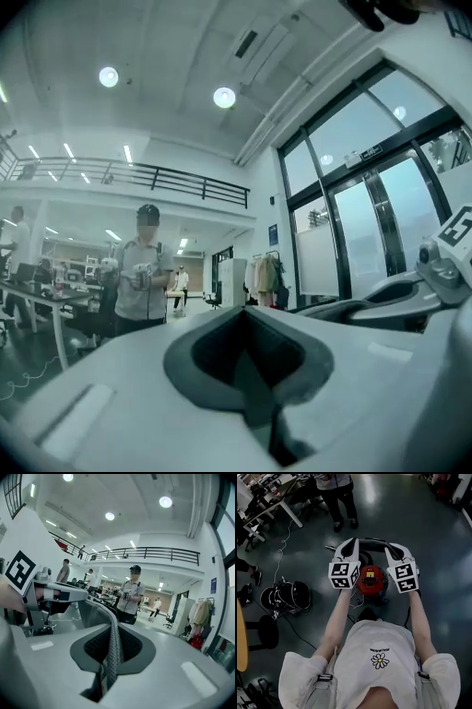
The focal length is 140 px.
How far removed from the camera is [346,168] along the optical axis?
1658mm

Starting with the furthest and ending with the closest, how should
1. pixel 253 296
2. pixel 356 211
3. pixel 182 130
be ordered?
pixel 182 130, pixel 253 296, pixel 356 211

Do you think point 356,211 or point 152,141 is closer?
point 356,211

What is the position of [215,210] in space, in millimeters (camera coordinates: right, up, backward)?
(-445, 568, -3057)

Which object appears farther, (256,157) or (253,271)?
(256,157)

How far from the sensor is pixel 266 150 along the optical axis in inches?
128.02

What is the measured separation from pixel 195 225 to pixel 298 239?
96.62 inches

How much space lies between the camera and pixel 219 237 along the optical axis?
15.065 feet

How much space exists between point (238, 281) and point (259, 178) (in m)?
2.737

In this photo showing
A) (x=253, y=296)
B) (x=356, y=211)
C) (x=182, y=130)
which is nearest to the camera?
(x=356, y=211)

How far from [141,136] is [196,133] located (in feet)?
5.415

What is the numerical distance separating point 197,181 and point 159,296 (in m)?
3.044

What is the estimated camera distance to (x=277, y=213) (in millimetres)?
2752

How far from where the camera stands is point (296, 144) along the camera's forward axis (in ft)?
9.119

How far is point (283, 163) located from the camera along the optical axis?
122.18 inches

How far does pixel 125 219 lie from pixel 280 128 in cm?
419.7

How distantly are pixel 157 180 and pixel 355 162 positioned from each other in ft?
12.407

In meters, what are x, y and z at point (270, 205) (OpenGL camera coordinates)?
(0.766, 0.669, -2.981)

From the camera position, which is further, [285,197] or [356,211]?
[285,197]

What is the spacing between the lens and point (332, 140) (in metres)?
1.920

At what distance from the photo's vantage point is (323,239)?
2.082 metres

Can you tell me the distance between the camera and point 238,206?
3682 mm

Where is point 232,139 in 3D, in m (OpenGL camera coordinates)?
(-0.153, 3.109, -3.945)
